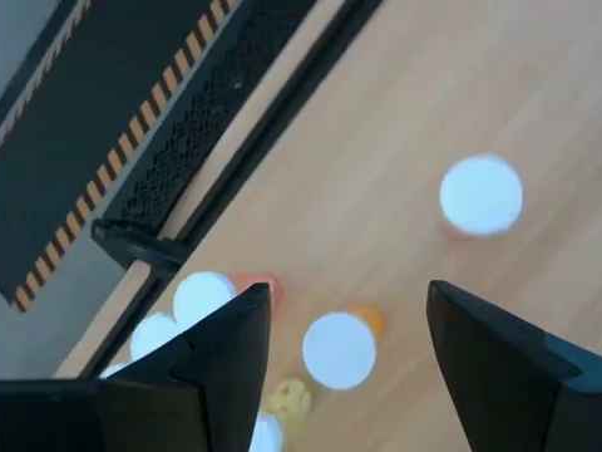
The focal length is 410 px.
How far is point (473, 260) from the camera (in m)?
0.193
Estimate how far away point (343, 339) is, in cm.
14.3
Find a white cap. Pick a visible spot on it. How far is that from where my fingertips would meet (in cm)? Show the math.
Where the fingertips would meet: at (349, 301), depth ≈ 11.0 cm
White cap: at (480, 186), depth ≈ 13.6 cm
Ahead = object depth - fingertip depth = 13.6 - 11.0 = 2.6 cm
Right of the fingertips ≈ 4.7 cm
Down from the fingertips ≈ -3.4 cm
Distance = √(ahead² + right² + down²) = √(2.6² + 4.7² + (-3.4)²) = 6.4 cm
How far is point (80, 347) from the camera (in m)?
0.301
